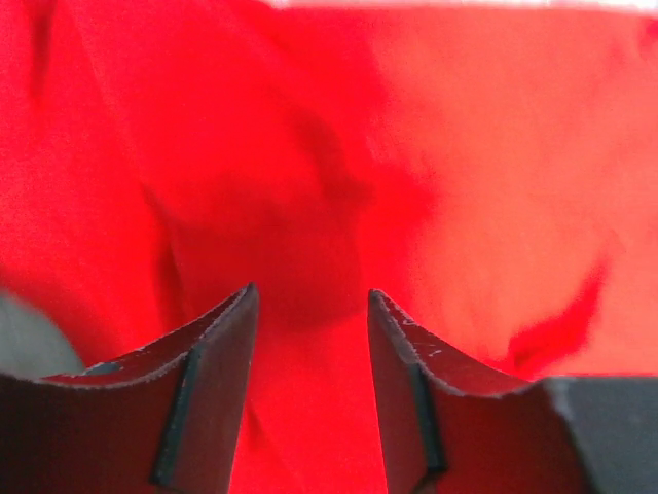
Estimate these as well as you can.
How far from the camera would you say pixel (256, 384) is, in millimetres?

Approximately 163 millimetres.

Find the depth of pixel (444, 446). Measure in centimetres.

Its depth is about 5.6 centimetres.

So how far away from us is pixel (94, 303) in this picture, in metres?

Roughly 0.137 metres from the viewpoint.

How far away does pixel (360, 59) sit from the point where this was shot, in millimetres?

Roughly 140 millimetres.

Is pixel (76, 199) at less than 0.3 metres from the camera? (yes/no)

Yes.

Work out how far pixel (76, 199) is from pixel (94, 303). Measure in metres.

Roughly 0.036 metres in a straight line.

